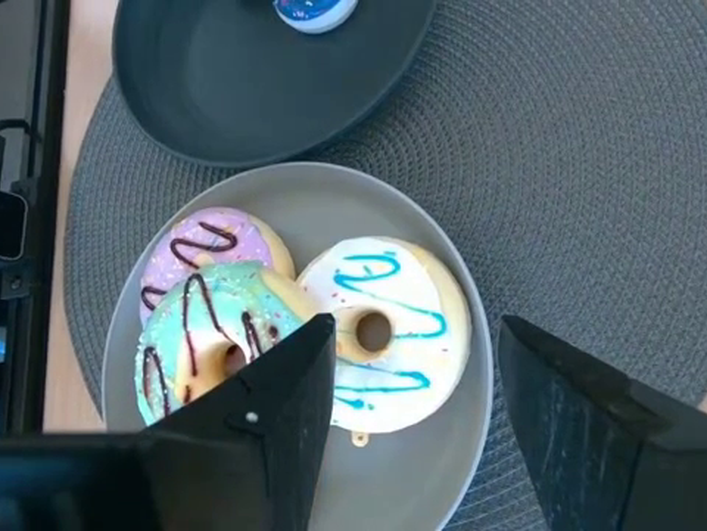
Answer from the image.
**Question:** Pushing the white donut at pixel (374, 278) over toward the pink donut at pixel (218, 236): right or left, camera view?
[A] right
[B] left
**Answer:** B

**Question:** Sweeping a vertical line from the image's left edge toward its right, would it reach the white donut at pixel (374, 278) before the pink donut at pixel (218, 236)?
[A] yes
[B] no
**Answer:** B

